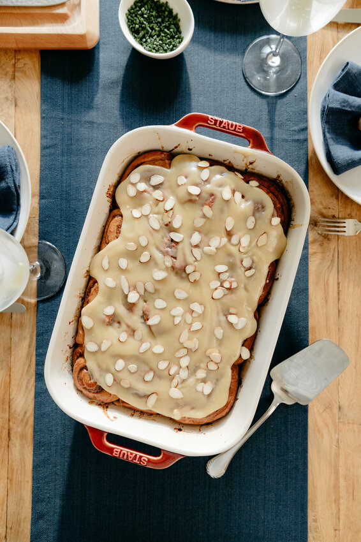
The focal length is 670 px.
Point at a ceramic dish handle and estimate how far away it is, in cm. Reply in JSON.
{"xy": [130, 453], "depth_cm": 70.8}
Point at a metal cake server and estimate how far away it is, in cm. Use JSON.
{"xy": [293, 388], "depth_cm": 75.9}
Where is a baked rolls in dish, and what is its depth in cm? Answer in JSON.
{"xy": [178, 286], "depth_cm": 74.3}
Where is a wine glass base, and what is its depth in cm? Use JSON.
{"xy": [270, 68], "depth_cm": 80.8}
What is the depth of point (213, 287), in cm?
74.4
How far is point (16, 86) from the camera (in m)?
0.814
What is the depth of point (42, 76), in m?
0.816
